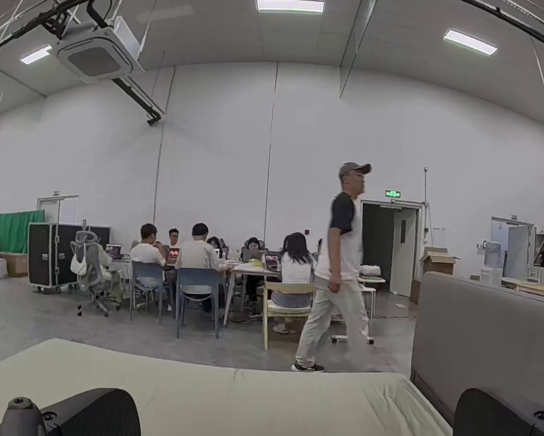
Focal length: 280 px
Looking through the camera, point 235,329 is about 331 cm away.
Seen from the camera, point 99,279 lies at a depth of 338 cm.
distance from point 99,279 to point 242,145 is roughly 410 cm
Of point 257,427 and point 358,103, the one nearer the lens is point 257,427.
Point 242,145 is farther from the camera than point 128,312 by 253 cm.
